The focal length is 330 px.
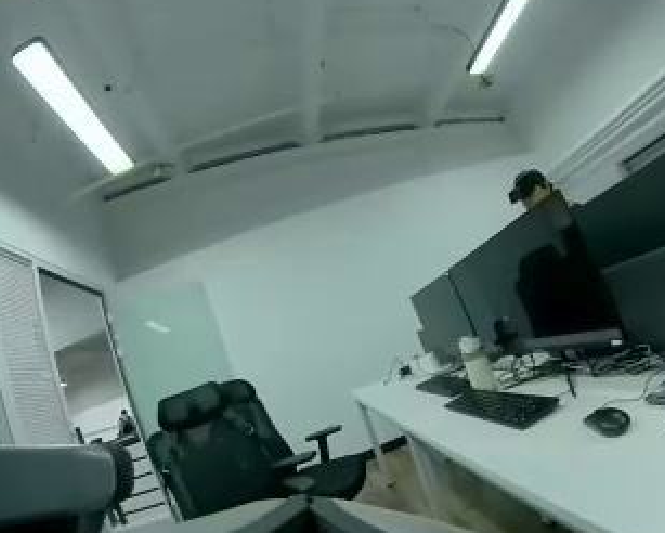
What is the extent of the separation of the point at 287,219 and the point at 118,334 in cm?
193.8

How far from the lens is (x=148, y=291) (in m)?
2.83

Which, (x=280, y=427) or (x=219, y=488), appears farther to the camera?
(x=280, y=427)

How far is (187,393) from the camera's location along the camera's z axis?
1412 millimetres

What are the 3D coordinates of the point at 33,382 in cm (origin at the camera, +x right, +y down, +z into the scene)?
(-163.4, 54.9, 130.9)

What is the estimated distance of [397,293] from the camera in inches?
122.26

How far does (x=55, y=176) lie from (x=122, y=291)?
1196mm

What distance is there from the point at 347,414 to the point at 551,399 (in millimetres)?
2297

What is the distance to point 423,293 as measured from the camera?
160.1 centimetres

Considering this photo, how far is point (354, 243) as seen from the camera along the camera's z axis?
323.4 centimetres

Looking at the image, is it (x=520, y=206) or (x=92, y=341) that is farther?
(x=520, y=206)

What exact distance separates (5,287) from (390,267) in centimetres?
299.2

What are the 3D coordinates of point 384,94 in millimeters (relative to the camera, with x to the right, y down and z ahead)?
(558, -1855, 3465)

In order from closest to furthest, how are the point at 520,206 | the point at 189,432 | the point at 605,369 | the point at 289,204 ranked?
1. the point at 605,369
2. the point at 189,432
3. the point at 289,204
4. the point at 520,206

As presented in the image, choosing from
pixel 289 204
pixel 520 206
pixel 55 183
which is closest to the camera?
pixel 55 183

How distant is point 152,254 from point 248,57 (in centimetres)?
194.6

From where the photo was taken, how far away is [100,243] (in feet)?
9.16

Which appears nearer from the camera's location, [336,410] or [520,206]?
[336,410]

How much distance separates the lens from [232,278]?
2.98 meters

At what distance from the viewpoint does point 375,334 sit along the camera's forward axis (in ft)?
9.66

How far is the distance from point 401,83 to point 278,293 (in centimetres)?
252.2

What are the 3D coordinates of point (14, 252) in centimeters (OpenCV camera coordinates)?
(-186.2, -18.6, 148.7)

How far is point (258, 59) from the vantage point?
2539 mm
